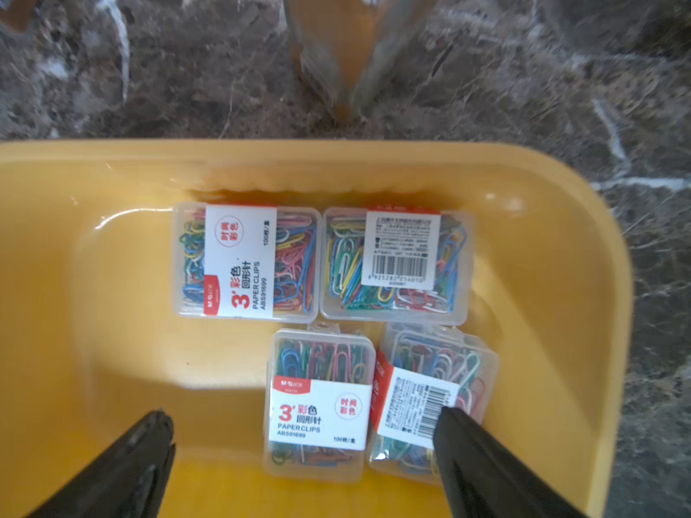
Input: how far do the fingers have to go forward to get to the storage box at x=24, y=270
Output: 2.0 in ahead.
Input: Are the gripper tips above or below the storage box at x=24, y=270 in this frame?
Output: In the frame, the gripper tips are below the storage box at x=24, y=270.
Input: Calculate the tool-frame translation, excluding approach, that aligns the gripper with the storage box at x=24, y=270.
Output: It's 5.0 in left and 1.0 in up.
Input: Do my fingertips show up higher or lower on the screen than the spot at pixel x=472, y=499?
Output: In the photo, the fingertips appear higher than the spot at pixel x=472, y=499.
